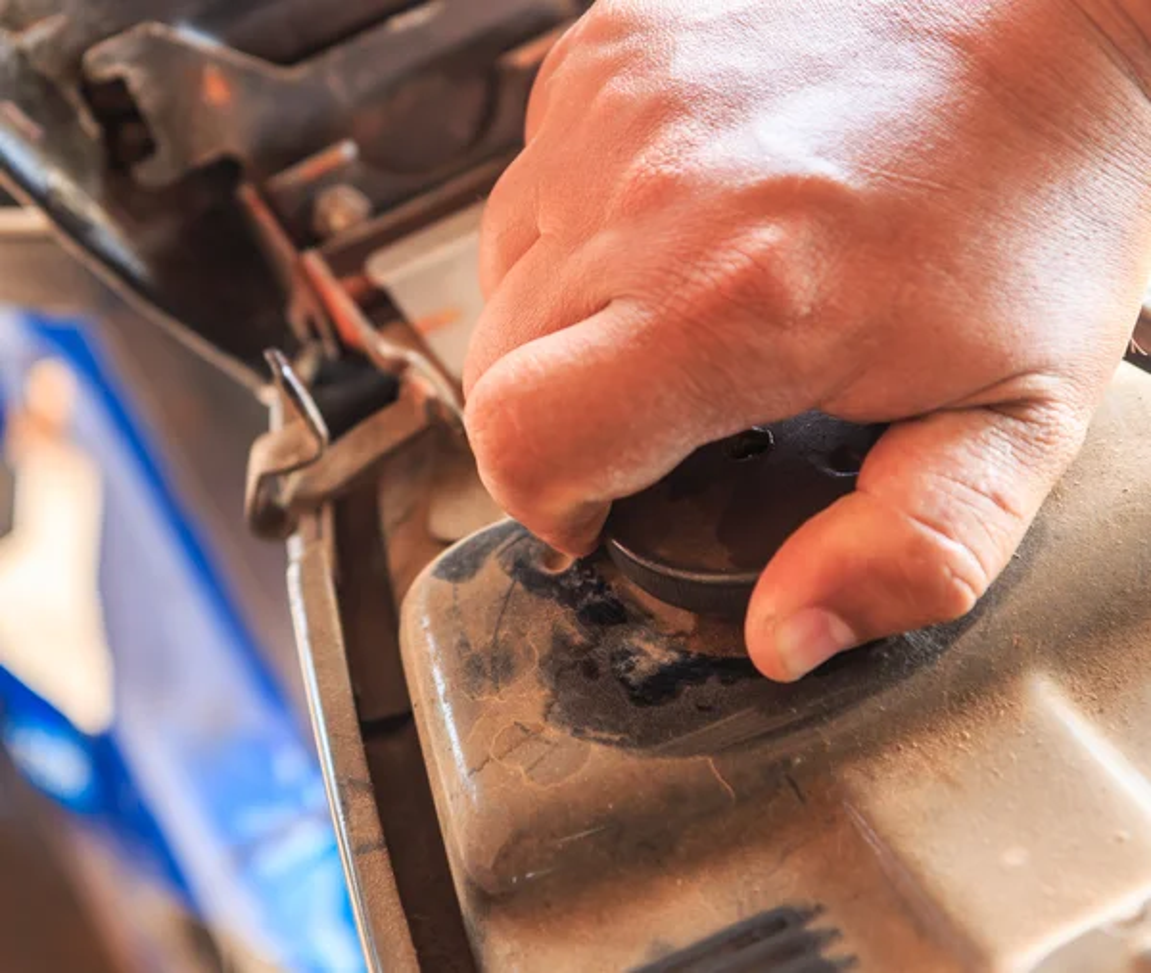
(1) How wide is the metal clamp, for grasping purposes?
Solution: around 3.1 centimetres
(2) Pick the farther one: the oil filler cap or the metal clamp.
Solution: the metal clamp
